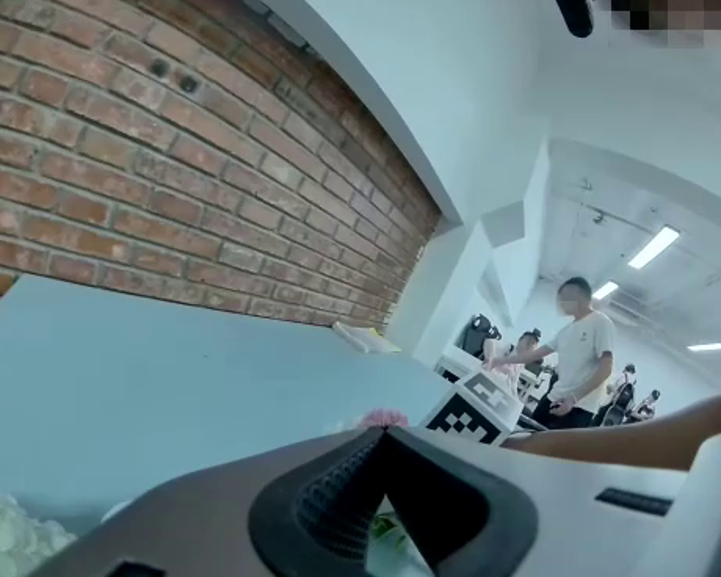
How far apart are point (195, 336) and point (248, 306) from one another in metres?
0.23

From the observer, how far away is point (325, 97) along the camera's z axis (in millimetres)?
548

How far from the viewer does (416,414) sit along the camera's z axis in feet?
1.66

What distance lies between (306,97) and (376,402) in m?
0.76

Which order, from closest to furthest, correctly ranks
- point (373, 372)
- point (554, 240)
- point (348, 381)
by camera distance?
point (348, 381)
point (373, 372)
point (554, 240)

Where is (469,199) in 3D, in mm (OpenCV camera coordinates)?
(499, -422, 1014)

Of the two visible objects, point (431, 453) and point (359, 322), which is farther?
point (359, 322)

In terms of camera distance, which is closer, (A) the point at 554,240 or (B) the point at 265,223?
(B) the point at 265,223

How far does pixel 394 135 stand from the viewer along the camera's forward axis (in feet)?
2.20

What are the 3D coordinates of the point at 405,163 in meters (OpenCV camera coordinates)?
(0.162, -0.475, 0.841)

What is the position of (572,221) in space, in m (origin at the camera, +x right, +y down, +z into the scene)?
(3.006, -1.033, 2.623)

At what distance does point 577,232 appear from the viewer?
2.76 m

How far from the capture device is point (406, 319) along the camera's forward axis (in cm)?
111.9

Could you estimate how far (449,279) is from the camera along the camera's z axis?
1.05 metres

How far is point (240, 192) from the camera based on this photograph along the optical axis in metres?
0.52

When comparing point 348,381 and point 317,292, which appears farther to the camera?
point 317,292

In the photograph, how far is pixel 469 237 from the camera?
3.414ft

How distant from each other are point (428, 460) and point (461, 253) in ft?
3.60

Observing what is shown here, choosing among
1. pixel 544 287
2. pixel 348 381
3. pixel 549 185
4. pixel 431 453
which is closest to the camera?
pixel 431 453

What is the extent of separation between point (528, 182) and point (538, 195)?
318mm

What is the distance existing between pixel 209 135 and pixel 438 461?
0.63 metres

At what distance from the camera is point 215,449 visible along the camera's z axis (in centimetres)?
21.5

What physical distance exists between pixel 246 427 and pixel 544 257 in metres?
5.56
